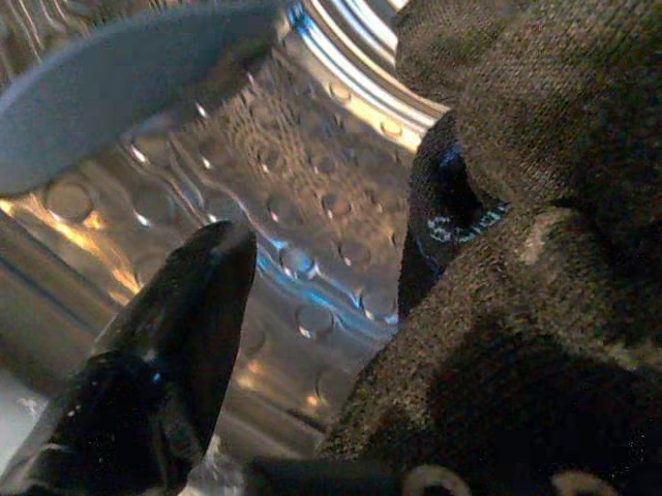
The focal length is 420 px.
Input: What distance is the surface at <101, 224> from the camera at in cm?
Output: Depth: 21.5 centimetres.
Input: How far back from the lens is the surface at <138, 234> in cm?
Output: Somewhere near 22.9 centimetres.
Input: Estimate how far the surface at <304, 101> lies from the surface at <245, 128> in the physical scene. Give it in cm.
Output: Around 8.9 centimetres.
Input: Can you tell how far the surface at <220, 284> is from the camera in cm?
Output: Somewhere near 7.6 centimetres.
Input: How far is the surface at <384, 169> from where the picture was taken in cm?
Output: Looks like 42.0 centimetres.
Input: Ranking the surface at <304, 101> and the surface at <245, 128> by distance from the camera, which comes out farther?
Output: It's the surface at <304, 101>.
